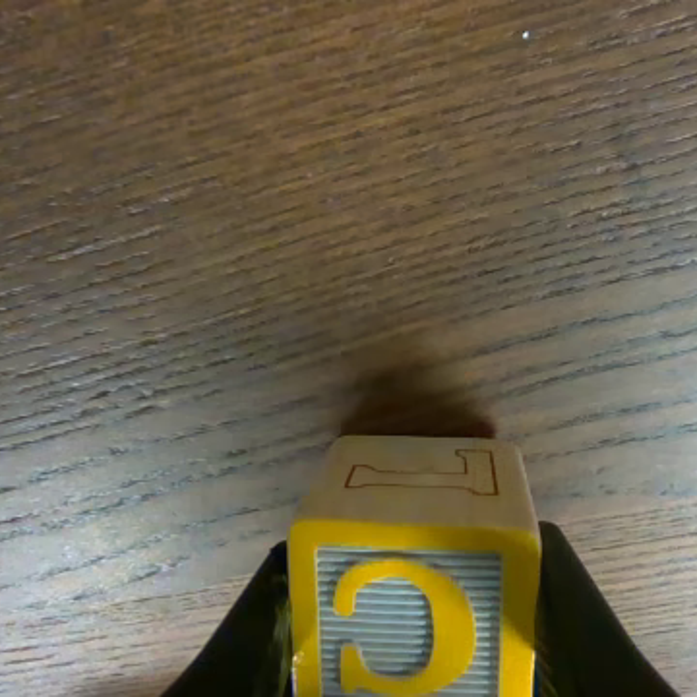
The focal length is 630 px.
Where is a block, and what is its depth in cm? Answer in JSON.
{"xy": [413, 543], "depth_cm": 7.3}
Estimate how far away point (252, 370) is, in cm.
9.9
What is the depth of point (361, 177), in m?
0.09
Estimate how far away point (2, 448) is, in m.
0.10
